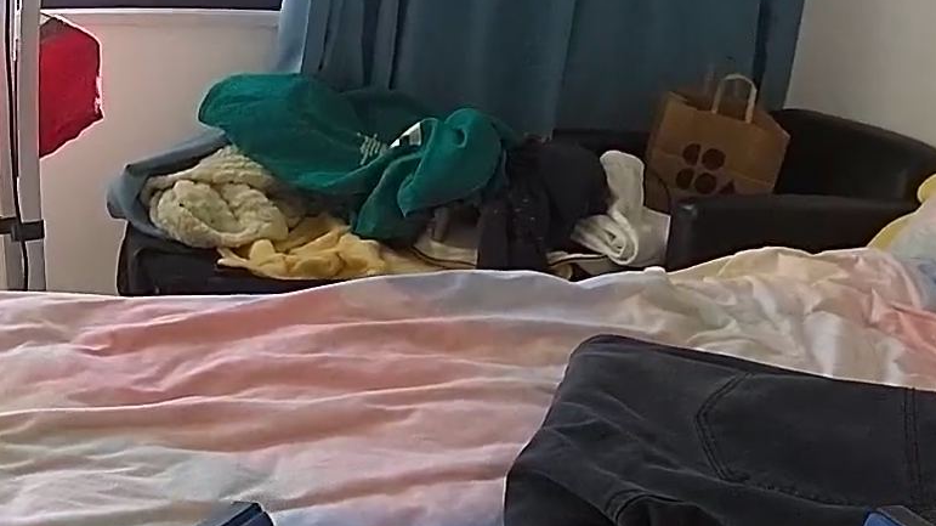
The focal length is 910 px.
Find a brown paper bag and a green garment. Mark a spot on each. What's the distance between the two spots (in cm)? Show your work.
Brown paper bag: pixel (713, 143), depth ≈ 199.1 cm
Green garment: pixel (368, 154), depth ≈ 168.9 cm
Difference across the image ≈ 70.6 cm
Depth difference = 199.1 - 168.9 = 30.2 cm
Distance = sqrt(difference across the image^2 + depth difference^2) = sqrt(70.6^2 + 30.2^2) = 76.8 cm
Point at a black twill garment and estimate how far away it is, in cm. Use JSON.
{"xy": [685, 478], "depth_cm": 52.1}
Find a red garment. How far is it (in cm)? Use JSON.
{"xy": [72, 55], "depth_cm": 131.5}
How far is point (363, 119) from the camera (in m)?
1.793
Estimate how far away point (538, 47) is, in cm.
199.2
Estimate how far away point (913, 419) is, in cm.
58.3
